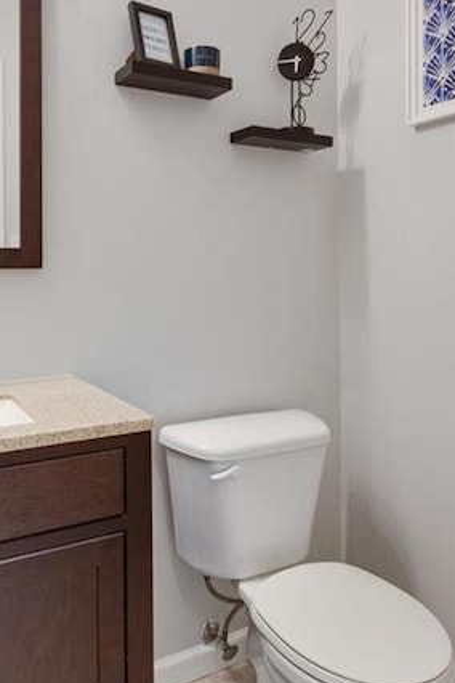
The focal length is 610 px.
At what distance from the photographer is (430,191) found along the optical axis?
1727mm

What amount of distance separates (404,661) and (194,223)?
1.14 m

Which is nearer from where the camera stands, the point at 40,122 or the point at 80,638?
the point at 80,638

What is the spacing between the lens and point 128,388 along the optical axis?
65.7 inches

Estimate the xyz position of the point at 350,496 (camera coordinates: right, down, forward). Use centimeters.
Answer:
(40, 50, 213)

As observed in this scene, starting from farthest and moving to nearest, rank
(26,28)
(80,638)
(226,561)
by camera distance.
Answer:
(226,561) → (26,28) → (80,638)

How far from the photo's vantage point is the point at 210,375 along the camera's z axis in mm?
1806

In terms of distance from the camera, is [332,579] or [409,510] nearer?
[332,579]

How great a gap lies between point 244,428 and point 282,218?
0.67 meters

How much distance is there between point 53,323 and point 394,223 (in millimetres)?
1051

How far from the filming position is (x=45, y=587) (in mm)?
1079

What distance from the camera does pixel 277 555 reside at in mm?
1694

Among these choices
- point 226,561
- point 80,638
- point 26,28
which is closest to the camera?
point 80,638

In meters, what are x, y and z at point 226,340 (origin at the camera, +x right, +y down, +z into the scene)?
(-0.01, -0.02, 1.83)

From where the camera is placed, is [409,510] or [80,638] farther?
[409,510]

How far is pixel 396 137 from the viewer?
1.81 m

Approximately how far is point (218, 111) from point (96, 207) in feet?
1.58

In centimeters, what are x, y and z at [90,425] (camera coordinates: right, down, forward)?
(-25, 14, 109)

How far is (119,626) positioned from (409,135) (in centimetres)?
147

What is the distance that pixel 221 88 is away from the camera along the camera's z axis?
5.20ft

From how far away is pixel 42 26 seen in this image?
4.67 feet

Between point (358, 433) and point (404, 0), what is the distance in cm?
134

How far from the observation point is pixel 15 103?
140 centimetres
